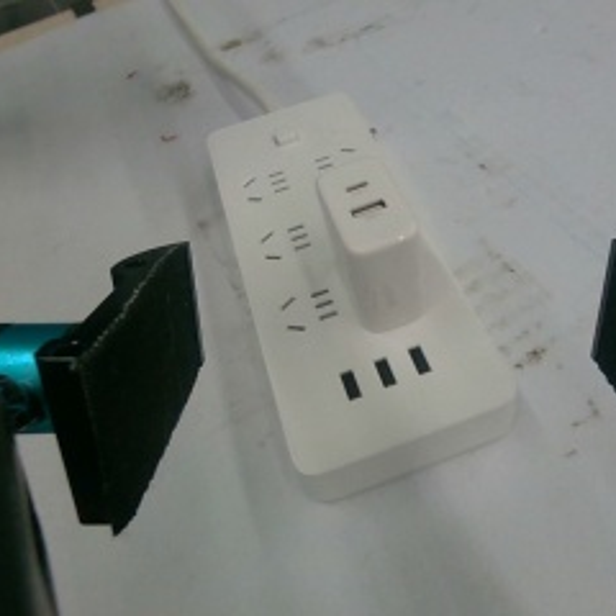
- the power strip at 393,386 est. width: 8.3 centimetres.
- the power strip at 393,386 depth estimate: 20.8 centimetres.
